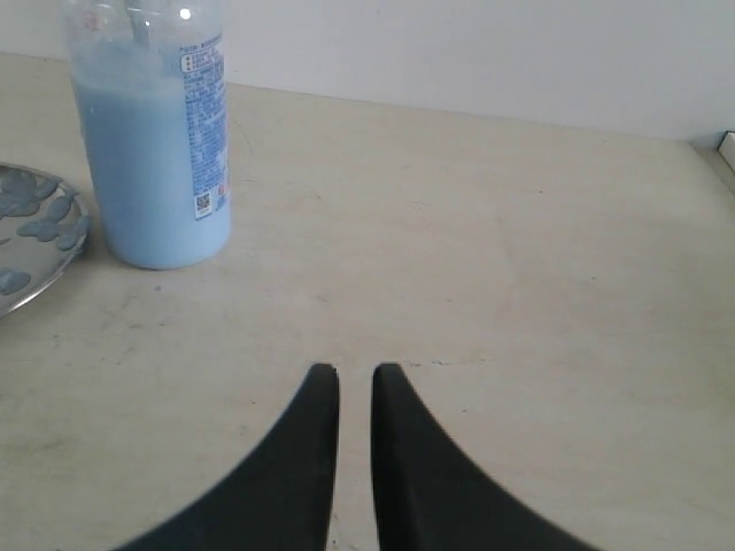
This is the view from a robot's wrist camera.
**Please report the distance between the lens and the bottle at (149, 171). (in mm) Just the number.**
333

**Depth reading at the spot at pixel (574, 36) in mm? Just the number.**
574

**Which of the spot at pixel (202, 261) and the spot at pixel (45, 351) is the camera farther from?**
spot at pixel (202, 261)

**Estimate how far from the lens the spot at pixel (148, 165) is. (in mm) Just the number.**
331

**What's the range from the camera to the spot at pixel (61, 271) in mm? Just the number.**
353

